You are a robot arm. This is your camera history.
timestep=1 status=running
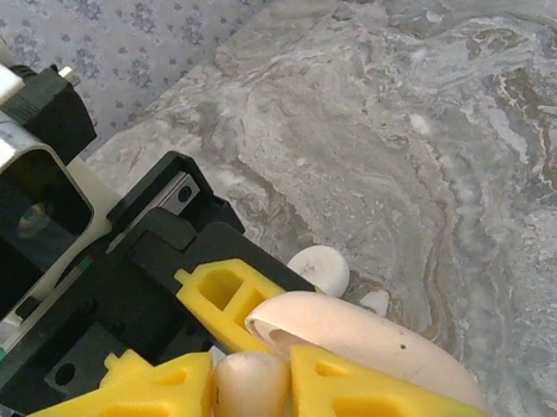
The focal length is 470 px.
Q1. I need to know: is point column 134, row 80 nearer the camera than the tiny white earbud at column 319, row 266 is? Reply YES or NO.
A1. NO

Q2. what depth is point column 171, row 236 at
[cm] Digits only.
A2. 14.1

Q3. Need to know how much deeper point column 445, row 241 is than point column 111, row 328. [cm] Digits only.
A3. 18.7

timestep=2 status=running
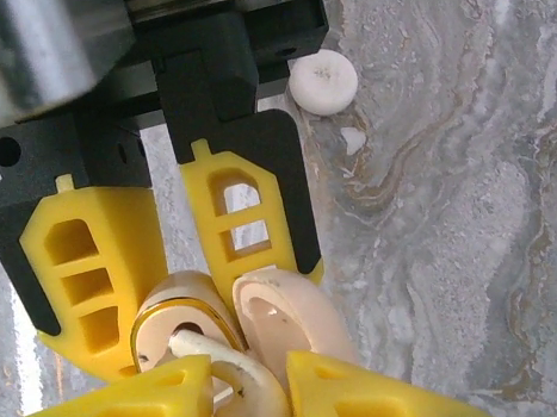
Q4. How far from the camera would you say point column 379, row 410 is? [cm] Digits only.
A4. 7.4

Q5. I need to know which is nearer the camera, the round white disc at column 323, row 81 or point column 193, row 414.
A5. point column 193, row 414

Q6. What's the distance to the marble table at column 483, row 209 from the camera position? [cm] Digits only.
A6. 34.4

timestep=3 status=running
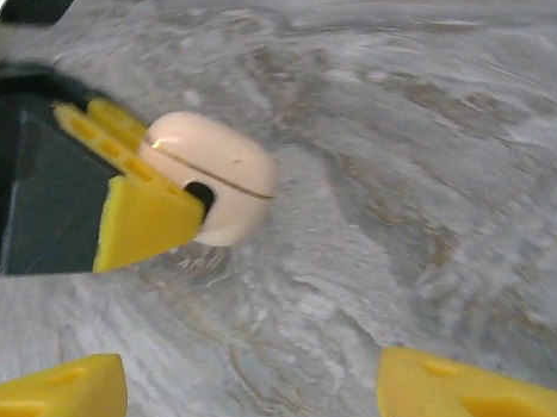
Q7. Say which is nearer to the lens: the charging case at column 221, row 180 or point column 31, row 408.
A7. point column 31, row 408

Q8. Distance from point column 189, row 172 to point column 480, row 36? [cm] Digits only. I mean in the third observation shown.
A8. 36.8

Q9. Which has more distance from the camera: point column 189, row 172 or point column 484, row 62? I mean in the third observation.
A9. point column 484, row 62

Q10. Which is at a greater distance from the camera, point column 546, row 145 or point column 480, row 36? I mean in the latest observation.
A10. point column 480, row 36

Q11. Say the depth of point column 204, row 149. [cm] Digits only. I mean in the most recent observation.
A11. 14.1

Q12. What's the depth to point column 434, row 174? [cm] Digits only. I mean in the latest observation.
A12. 34.1

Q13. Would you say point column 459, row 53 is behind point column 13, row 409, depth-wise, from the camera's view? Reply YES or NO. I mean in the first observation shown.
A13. YES

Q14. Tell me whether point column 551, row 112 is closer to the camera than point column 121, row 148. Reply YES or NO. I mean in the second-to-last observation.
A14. NO

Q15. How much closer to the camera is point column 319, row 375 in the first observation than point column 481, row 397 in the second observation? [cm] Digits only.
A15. 23.3

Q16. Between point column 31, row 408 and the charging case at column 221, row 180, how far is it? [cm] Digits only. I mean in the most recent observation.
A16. 8.7

